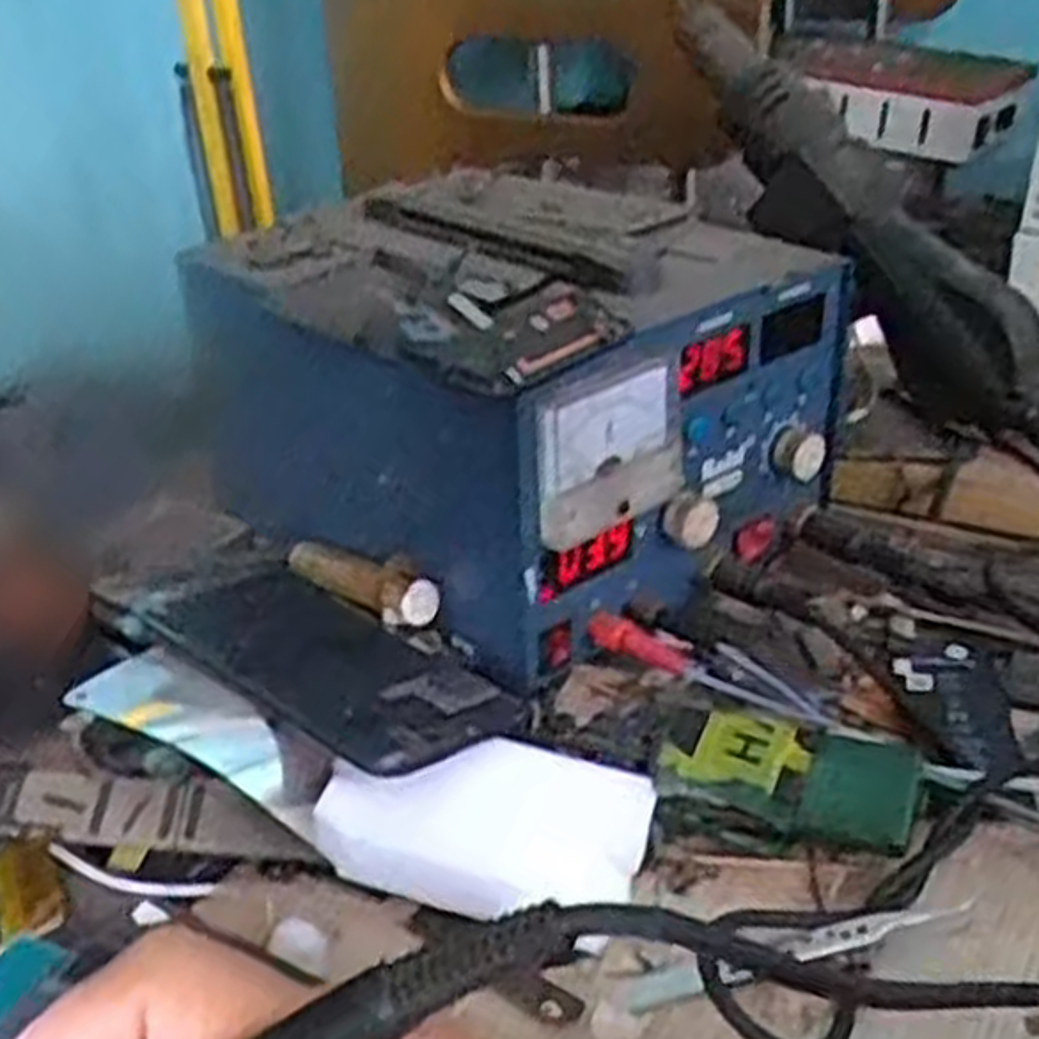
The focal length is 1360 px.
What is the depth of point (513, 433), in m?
0.520
